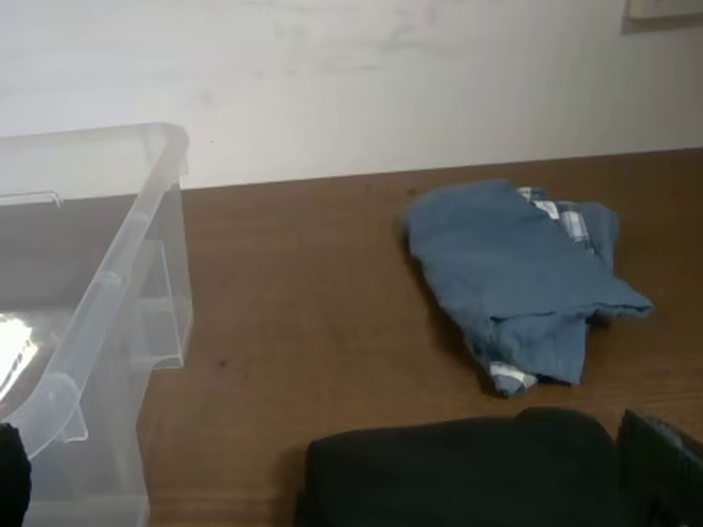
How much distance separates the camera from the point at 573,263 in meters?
0.39

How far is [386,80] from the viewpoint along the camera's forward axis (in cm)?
58.8

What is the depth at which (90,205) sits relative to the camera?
392mm

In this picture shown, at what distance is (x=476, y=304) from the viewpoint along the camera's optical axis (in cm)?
36.6

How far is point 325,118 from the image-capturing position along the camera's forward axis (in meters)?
0.60

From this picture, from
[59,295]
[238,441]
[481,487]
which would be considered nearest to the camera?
[481,487]

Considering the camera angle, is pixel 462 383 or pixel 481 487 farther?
pixel 462 383

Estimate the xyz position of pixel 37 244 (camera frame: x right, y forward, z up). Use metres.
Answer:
(-0.232, 0.402, 0.014)

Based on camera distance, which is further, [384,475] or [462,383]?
[462,383]

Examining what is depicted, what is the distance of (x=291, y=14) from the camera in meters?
0.55

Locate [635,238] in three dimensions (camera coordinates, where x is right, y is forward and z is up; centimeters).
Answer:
(23.3, 49.5, 2.1)

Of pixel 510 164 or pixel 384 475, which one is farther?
pixel 510 164

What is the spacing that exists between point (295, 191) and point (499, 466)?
0.39 metres

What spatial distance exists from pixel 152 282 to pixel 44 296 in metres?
0.17

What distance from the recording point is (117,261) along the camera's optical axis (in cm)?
22.7

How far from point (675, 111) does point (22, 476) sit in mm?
703

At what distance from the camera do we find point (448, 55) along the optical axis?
1.904 ft

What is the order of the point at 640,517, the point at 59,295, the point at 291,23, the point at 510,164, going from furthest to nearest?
the point at 510,164 → the point at 291,23 → the point at 59,295 → the point at 640,517

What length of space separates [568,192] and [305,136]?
0.27 metres

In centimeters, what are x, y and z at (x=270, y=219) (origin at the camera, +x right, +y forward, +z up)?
(-7.8, 54.3, 4.2)

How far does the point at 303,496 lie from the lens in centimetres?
27.2

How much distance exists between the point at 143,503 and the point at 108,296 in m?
0.13

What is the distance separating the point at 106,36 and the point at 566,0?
454 millimetres
